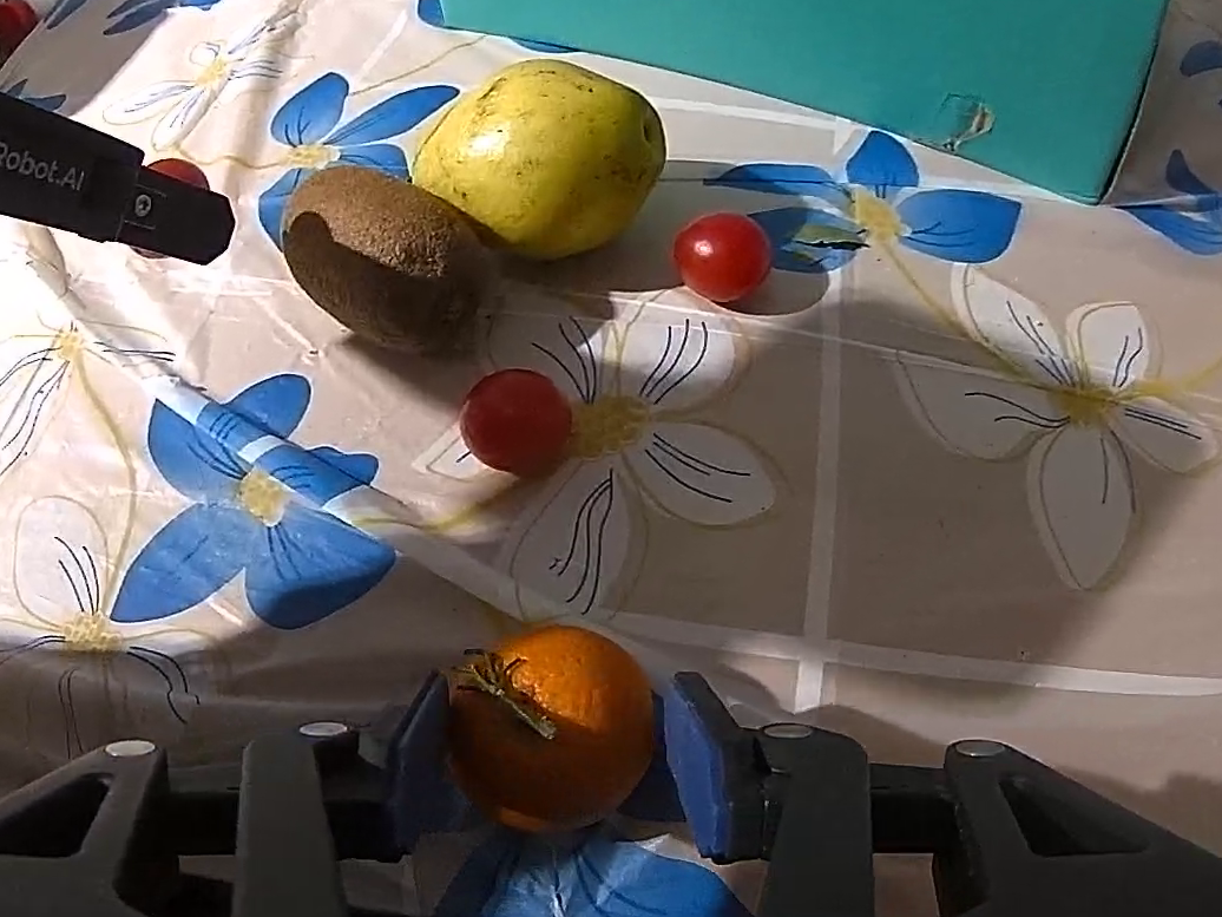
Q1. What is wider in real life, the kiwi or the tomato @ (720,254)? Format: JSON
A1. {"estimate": "kiwi"}

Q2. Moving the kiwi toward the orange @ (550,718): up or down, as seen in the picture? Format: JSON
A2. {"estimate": "down"}

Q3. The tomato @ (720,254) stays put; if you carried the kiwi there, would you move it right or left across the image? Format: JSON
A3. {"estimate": "right"}

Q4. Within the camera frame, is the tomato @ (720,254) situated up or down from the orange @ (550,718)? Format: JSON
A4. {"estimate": "up"}

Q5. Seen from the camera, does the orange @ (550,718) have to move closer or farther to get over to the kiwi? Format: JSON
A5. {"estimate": "farther"}

